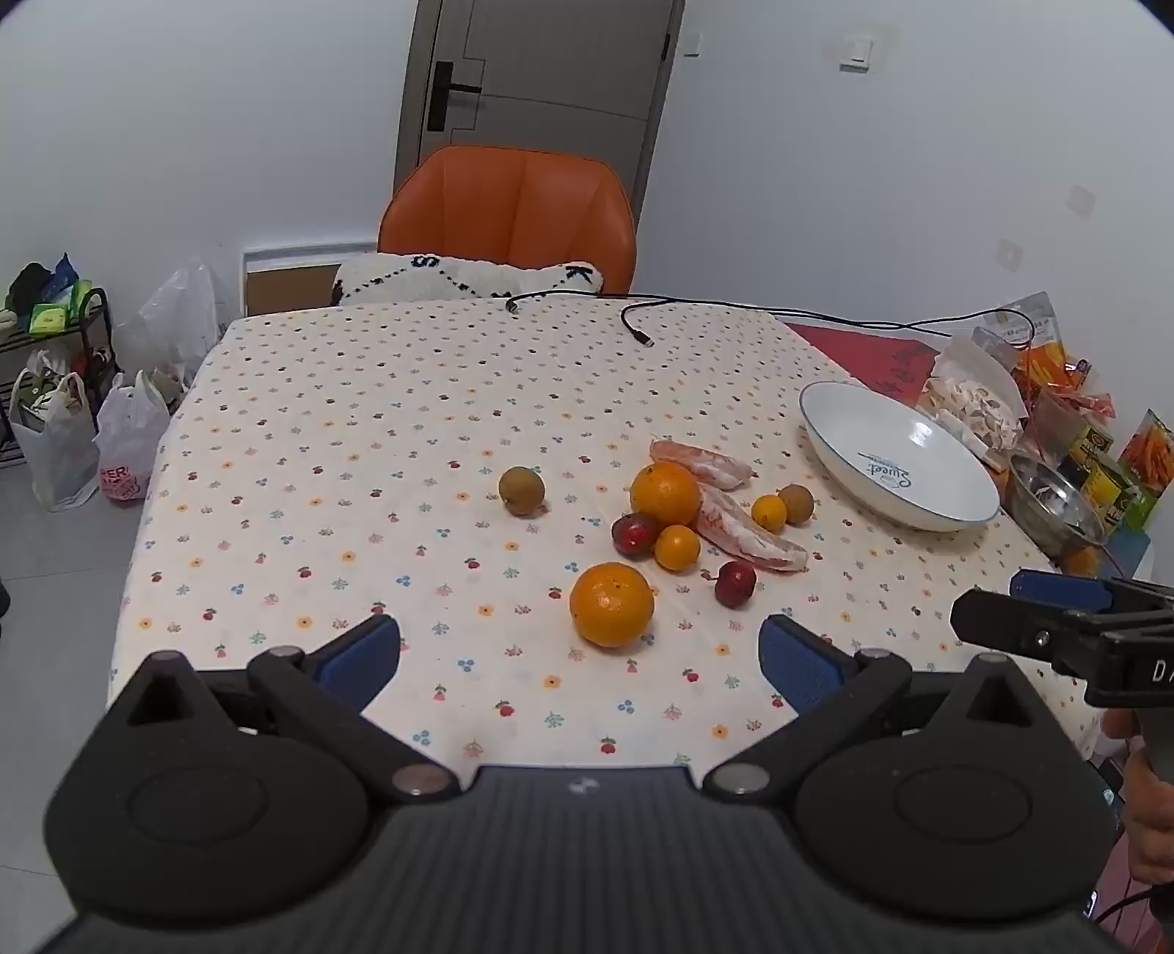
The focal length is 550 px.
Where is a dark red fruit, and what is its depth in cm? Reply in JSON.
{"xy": [735, 584], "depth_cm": 27.9}
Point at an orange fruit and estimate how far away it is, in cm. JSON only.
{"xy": [613, 604], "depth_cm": 24.0}
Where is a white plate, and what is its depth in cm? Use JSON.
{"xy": [890, 459], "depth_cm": 45.6}
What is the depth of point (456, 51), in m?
1.219
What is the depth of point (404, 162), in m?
1.401
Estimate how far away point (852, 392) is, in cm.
48.4
